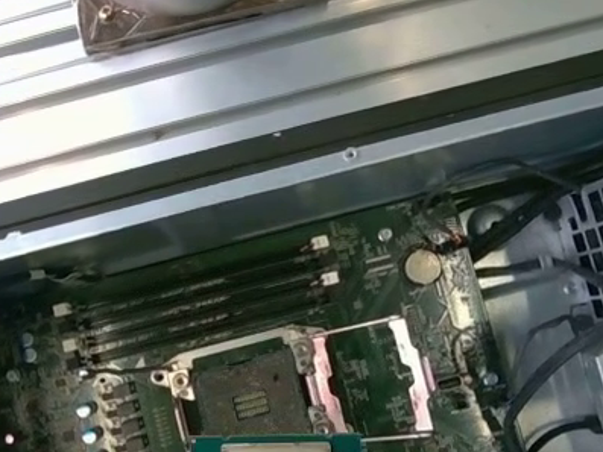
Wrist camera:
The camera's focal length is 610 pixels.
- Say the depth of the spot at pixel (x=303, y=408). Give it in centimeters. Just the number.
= 32.9
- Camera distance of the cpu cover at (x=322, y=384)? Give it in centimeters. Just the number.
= 32.7
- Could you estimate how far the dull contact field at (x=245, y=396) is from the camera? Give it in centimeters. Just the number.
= 32.9
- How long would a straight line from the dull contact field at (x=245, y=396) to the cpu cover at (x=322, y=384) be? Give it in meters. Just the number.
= 0.044
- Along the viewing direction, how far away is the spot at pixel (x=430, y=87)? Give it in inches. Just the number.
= 15.4
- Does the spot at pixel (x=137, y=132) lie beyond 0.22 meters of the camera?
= Yes.
